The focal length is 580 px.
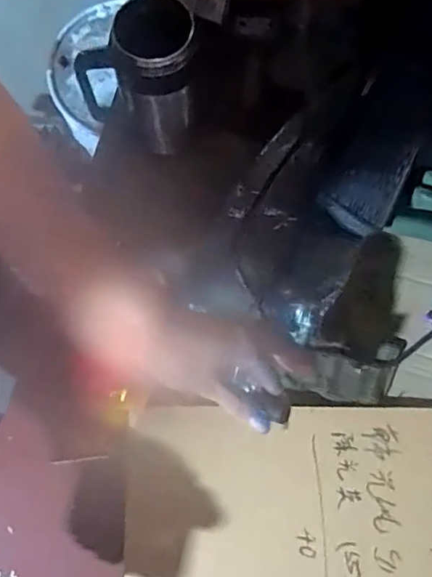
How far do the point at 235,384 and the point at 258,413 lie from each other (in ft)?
0.10

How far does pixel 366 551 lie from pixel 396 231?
1.007 feet

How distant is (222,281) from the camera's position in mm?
578

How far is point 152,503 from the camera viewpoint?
533 mm

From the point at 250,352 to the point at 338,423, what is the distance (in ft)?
0.52

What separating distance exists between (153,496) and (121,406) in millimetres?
89

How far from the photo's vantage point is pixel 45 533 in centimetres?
54.3

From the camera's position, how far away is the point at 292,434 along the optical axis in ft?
1.80

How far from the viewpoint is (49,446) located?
0.56 metres

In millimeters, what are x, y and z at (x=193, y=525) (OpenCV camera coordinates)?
(-22, 220, 527)

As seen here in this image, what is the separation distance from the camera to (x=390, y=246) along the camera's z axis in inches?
24.03

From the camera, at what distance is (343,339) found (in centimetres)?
57.7

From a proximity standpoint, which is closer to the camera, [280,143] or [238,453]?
[238,453]

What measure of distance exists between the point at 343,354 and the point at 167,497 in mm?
218

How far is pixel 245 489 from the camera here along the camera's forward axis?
0.54m

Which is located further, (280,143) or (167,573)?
(280,143)

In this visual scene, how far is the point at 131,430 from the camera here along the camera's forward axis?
54.5cm

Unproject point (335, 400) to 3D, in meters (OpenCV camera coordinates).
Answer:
(0.114, 0.109, 0.559)

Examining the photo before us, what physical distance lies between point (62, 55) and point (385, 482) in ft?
3.14

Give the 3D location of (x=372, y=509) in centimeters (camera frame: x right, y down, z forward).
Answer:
(14.4, 20.5, 53.6)
